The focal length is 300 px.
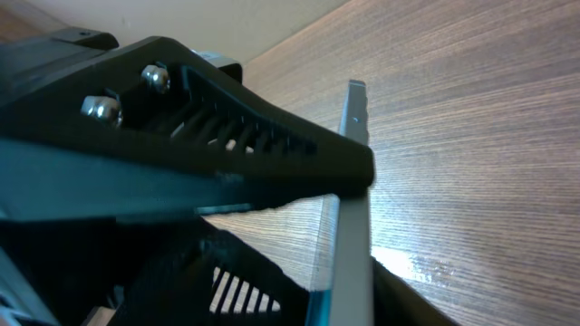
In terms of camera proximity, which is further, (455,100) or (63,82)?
(455,100)

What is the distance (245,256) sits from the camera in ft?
0.423

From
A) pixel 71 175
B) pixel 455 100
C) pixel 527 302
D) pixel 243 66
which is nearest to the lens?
pixel 71 175

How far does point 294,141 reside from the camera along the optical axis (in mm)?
77

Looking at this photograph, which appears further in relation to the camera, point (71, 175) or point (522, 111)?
point (522, 111)

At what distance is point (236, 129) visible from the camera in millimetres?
81

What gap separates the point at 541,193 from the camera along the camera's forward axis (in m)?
0.188

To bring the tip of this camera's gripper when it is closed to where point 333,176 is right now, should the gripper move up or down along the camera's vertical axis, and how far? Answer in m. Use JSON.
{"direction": "up", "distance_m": 0.032}

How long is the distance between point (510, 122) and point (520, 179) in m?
0.047

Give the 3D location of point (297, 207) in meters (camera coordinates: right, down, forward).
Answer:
(0.012, 0.055, 0.354)

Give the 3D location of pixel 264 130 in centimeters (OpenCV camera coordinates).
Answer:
(-0.6, -0.8, 7.9)

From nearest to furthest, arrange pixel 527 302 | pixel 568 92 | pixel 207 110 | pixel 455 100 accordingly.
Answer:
pixel 207 110, pixel 527 302, pixel 568 92, pixel 455 100

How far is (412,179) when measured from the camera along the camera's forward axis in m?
0.259

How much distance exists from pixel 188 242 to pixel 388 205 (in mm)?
191

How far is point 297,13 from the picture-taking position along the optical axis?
512mm

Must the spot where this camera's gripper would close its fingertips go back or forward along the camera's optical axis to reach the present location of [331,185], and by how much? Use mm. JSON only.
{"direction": "back", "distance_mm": 27}

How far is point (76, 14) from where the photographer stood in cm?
66.8

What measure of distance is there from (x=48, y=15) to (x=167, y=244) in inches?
33.42

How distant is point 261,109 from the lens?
81mm

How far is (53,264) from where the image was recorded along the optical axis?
0.252ft

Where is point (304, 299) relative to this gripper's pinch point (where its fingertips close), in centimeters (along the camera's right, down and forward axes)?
(0.7, 2.1, 2.4)

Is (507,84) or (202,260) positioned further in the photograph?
(507,84)

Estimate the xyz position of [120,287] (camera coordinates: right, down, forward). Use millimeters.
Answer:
(-65, 49, 113)

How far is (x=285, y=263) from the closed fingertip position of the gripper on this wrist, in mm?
248

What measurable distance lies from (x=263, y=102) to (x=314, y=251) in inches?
9.91

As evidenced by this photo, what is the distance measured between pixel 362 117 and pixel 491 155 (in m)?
0.175

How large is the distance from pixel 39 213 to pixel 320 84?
0.401m
